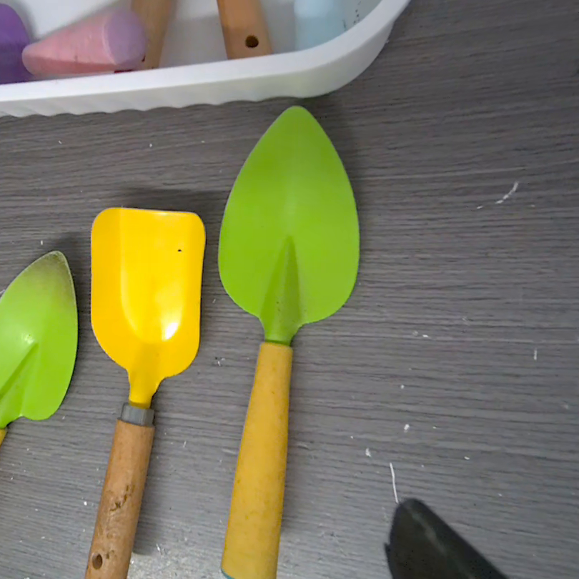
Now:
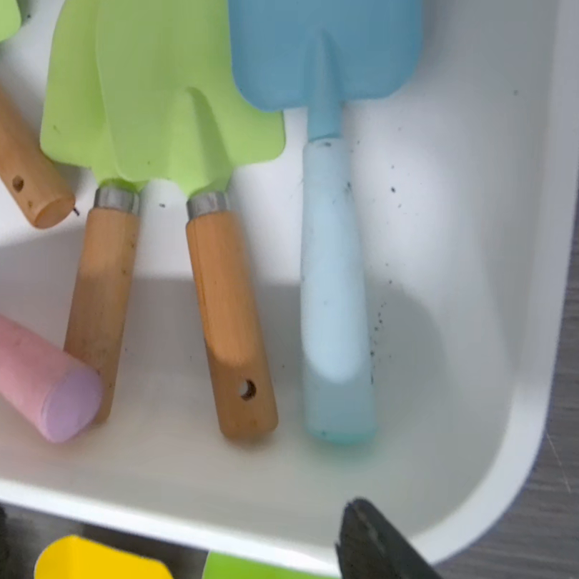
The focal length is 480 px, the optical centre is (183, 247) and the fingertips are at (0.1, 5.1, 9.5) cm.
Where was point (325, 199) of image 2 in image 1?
out of view
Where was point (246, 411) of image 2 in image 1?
[250, 51]
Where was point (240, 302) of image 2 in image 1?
out of view
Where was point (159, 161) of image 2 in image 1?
out of view
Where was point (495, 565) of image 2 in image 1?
[454, 185]
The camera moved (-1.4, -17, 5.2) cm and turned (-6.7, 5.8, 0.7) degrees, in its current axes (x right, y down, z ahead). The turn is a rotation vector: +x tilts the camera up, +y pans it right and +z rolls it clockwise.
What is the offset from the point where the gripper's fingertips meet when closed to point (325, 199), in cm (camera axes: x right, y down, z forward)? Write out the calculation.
In image 1: out of view, so can't triangulate
Depth by eye ~ 17.7 cm
Right of the camera = (x - centre x) * depth / focal length = (325 - 183) * 17.7 / 480 = 5.2 cm
Down from the camera = (y - centre y) * depth / focal length = (199 - 247) * 17.7 / 480 = -1.8 cm
From the fingertips = (right, down, depth) - fingertips = (5.2, -1.8, 17.7) - (0.1, 5.1, 9.5) = (5.1, -6.9, 8.2) cm
Between the fingers? no
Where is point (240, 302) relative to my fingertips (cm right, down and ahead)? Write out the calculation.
In image 1: out of view, so can't triangulate
Depth by eye ~ 17.9 cm
Right of the camera ~ 2.1 cm
Down from the camera ~ 1.9 cm
From the fingertips = (right, down, depth) - fingertips = (2.1, 1.9, 17.9) - (0.1, 5.1, 9.5) = (2.0, -3.2, 8.4) cm
Between the fingers? no
